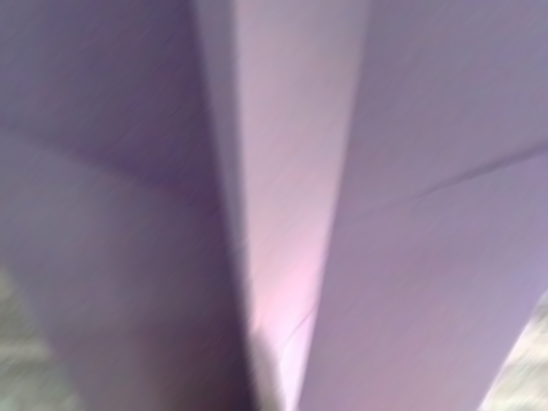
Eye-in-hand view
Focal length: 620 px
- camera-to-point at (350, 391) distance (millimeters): 103
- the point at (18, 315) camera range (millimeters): 97
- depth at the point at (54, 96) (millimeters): 86
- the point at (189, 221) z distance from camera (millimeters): 88
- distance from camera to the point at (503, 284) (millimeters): 102
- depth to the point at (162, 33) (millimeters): 87
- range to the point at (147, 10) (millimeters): 86
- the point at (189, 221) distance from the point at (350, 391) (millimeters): 41
